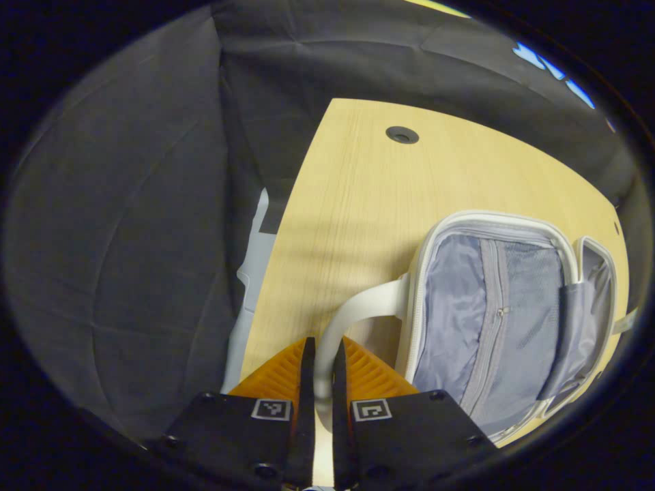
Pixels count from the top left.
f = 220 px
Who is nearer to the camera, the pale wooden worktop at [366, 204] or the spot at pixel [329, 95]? the pale wooden worktop at [366, 204]
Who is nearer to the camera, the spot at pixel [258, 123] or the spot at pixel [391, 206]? the spot at pixel [391, 206]
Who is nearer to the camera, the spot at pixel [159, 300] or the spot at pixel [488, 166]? the spot at pixel [488, 166]
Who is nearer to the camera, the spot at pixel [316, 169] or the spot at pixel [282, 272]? the spot at pixel [282, 272]
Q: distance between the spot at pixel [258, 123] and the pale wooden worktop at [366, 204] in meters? 0.711m
